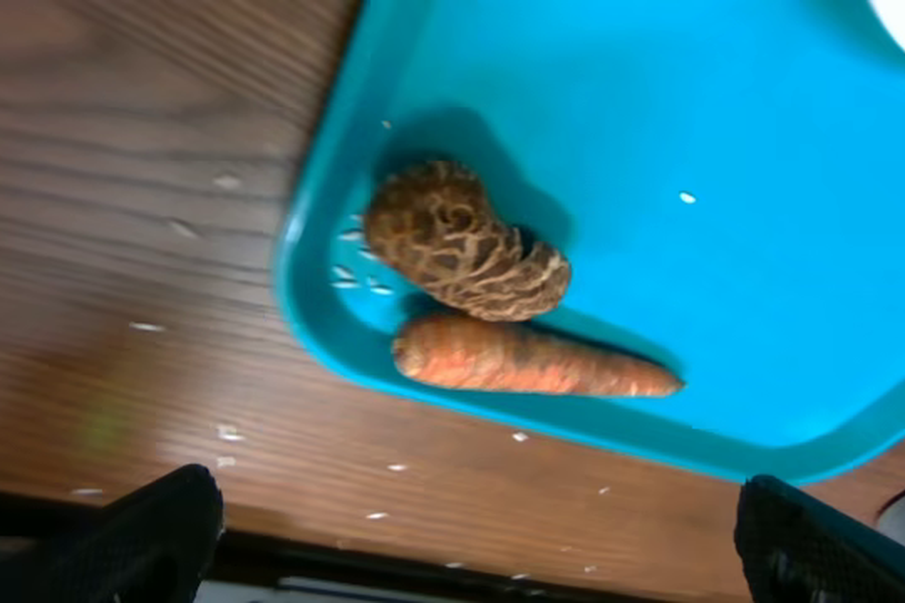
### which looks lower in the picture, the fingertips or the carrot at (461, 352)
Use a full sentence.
The fingertips are lower in the picture.

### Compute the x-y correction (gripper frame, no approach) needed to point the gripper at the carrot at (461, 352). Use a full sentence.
To line the gripper up with the carrot at (461, 352) in its own frame, it should move 0.5 centimetres to the left and 2.0 centimetres down.

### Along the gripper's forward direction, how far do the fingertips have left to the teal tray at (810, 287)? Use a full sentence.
The approach-axis offset between the TCP and the teal tray at (810, 287) is 12.6 centimetres.

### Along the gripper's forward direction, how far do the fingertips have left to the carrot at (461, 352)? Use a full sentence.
The approach-axis offset between the TCP and the carrot at (461, 352) is 8.2 centimetres.

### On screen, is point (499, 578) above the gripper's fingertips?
No.

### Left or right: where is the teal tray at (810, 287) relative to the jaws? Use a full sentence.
Measured against the claw, the teal tray at (810, 287) lies right.

